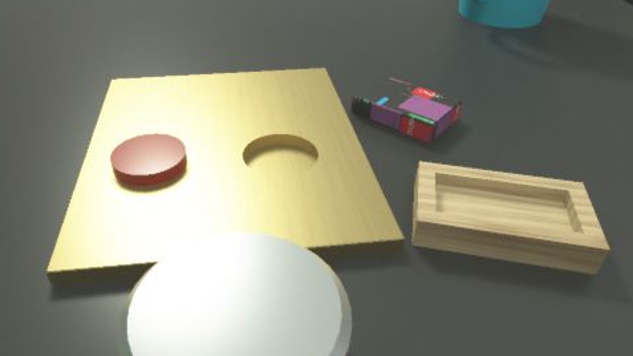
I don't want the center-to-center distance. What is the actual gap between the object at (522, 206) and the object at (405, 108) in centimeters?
4.8
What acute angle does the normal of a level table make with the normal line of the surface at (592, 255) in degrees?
90
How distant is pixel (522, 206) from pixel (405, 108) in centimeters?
10.7
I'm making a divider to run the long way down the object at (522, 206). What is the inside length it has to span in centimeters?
6.9
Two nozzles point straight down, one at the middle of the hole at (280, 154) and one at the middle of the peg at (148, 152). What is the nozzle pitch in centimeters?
7.9
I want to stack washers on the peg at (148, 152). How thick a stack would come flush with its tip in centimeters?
0.8
